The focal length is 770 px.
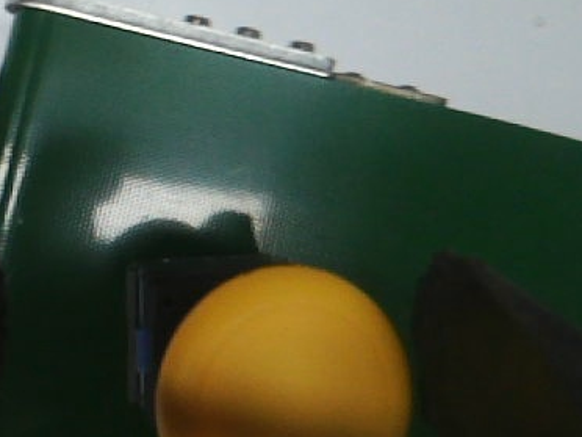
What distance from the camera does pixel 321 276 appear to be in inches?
4.93

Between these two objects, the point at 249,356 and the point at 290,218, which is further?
the point at 290,218

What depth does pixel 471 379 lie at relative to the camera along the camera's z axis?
0.356 feet

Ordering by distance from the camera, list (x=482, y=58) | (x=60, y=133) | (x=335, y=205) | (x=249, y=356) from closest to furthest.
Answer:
(x=249, y=356) → (x=60, y=133) → (x=335, y=205) → (x=482, y=58)

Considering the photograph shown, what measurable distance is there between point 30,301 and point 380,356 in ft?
0.29

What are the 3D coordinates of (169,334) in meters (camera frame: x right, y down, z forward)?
(-0.023, 0.022, 0.146)

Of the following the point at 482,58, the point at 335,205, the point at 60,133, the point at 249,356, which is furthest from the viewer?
the point at 482,58

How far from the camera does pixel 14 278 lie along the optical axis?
17.5 cm

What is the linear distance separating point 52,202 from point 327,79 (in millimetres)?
74

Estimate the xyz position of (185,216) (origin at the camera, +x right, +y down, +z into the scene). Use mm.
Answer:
(-26, 0, 185)

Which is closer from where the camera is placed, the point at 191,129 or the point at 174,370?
the point at 174,370

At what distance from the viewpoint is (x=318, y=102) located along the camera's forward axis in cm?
19.3

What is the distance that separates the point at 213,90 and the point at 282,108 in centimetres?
1.8

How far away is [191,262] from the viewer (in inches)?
6.26

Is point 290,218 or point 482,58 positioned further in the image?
point 482,58

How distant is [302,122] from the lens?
192 mm

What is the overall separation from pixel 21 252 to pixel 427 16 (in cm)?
16.9

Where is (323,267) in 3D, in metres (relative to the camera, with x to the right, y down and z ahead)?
(0.008, 0.012, 0.196)

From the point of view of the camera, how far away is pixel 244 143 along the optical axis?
0.19 metres

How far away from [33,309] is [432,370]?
0.318 ft

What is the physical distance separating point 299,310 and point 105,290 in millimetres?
75

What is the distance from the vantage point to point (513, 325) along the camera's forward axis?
98 mm

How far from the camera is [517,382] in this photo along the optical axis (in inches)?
3.82
